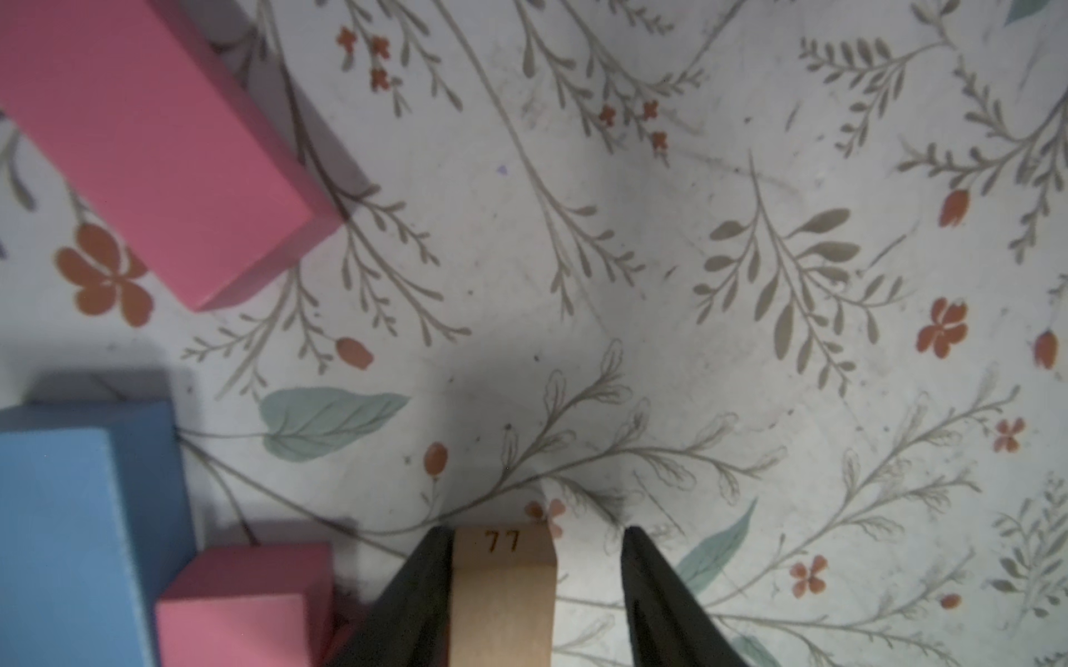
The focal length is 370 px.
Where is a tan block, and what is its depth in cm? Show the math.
Location: (502, 589)
Edges: (449, 595), (555, 595)
Span in the image = 555 - 449 = 106 px
Real span ≈ 2.4 cm
Distance = focal length * real span / span in the image = 370 * 2.4 / 106 = 8.4 cm
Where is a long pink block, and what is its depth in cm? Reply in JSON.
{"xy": [151, 144], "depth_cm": 6.1}
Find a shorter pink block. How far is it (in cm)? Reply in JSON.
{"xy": [243, 606], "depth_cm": 7.6}
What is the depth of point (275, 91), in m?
0.07
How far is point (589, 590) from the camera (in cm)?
10.5
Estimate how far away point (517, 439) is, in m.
0.09
